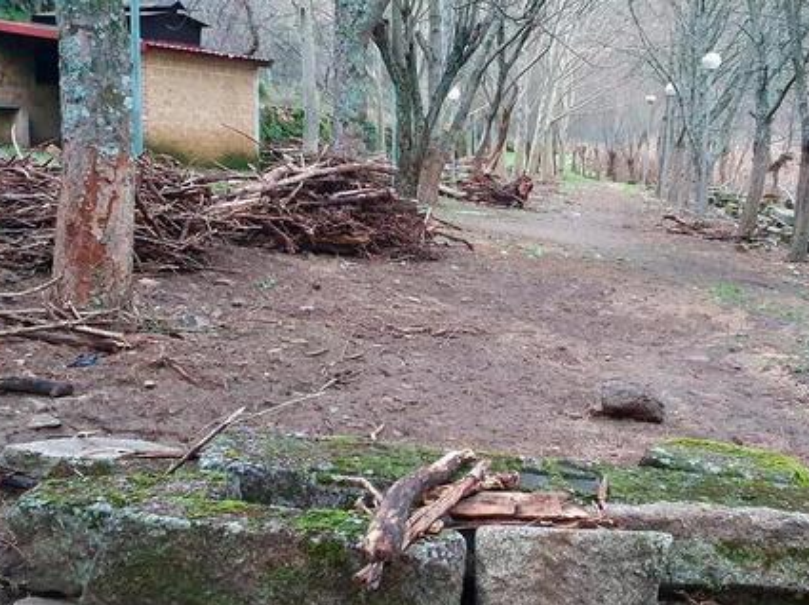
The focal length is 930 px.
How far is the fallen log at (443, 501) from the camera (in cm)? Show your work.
Edge pixels: (403, 540), (488, 468)
Real size ≈ 31.4 cm
Size in the image = √((488 - 403)² + (540 - 468)²) = 111 px
Distance = focal length · real size / size in the image = 930 · 31.4 / 111 = 263.1 cm
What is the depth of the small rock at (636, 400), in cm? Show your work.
Edge pixels: (597, 397), (666, 406)
Real size ≈ 37.9 cm
Size in the image = √((666 - 597)² + (406 - 397)²) = 70 px
Distance = focal length · real size / size in the image = 930 · 37.9 / 70 = 503.5 cm
